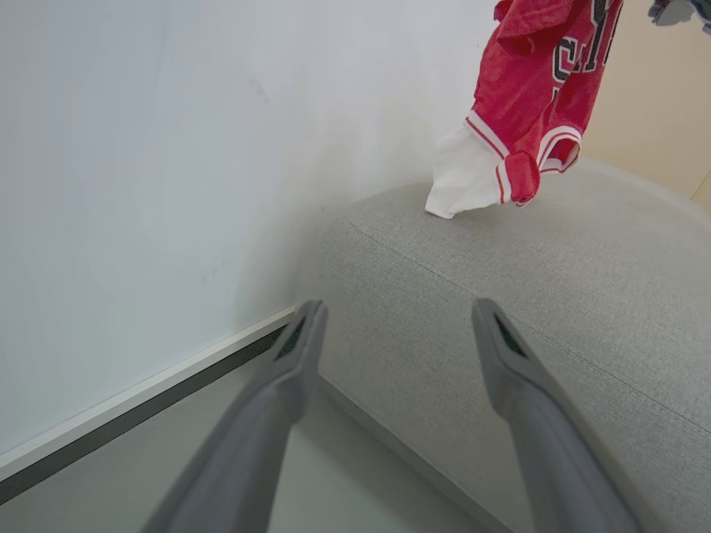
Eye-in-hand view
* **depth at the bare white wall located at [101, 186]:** 37 centimeters
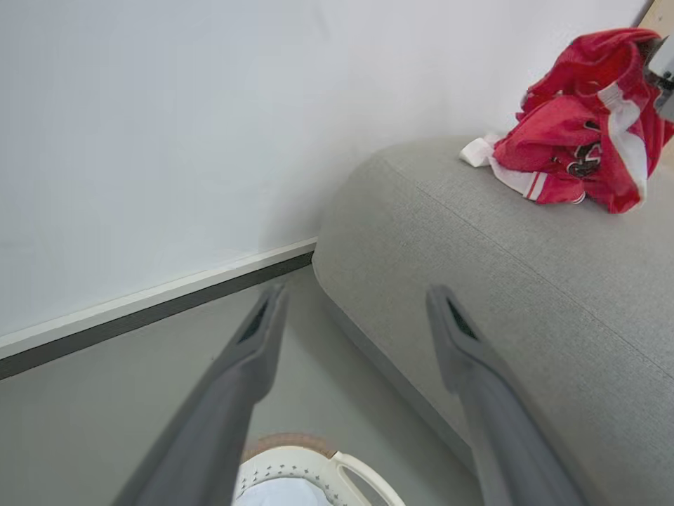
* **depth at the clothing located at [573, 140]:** 37 centimeters
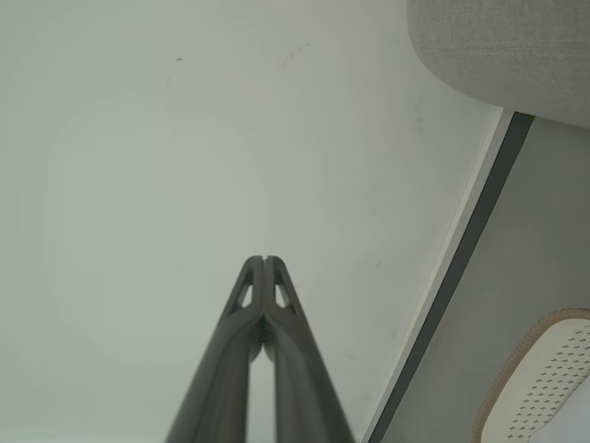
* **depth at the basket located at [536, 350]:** 39 centimeters
